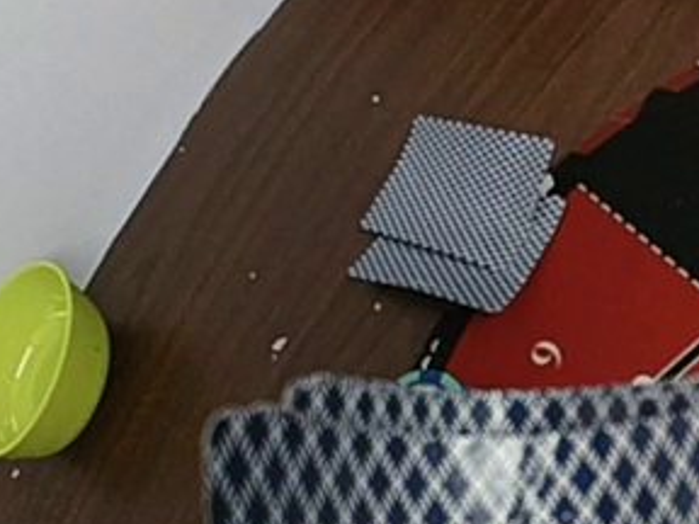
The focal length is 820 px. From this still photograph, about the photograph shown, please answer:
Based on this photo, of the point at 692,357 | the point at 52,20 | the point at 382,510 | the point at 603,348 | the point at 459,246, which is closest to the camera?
the point at 382,510

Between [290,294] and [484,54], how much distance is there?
0.501 ft

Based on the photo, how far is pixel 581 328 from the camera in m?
0.301

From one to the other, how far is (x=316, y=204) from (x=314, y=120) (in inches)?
2.32

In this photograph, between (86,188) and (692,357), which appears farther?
(86,188)

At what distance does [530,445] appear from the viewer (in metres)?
0.065

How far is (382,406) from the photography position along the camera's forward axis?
7.0 cm

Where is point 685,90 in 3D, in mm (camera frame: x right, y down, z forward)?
(140, -76, 322)

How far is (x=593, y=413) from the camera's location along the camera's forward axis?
6.6cm

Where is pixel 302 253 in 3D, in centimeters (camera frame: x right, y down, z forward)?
(-2.3, -0.4, 40.6)

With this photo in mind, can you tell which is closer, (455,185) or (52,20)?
(455,185)

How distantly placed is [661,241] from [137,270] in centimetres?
30.6

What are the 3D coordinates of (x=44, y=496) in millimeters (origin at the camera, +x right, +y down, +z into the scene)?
(-183, 130, 446)

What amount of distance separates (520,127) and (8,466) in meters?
0.366

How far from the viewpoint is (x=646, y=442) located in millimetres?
63

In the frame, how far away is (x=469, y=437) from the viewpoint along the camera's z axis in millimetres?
66

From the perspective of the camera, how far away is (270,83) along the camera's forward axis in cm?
48.5

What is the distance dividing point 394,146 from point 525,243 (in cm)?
10.1

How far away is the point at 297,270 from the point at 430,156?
0.280 ft

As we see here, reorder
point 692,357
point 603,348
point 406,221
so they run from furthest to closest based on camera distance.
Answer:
point 406,221 > point 603,348 > point 692,357

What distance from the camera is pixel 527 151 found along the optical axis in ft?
1.115

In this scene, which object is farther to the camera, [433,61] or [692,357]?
[433,61]

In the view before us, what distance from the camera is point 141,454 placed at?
1.348ft
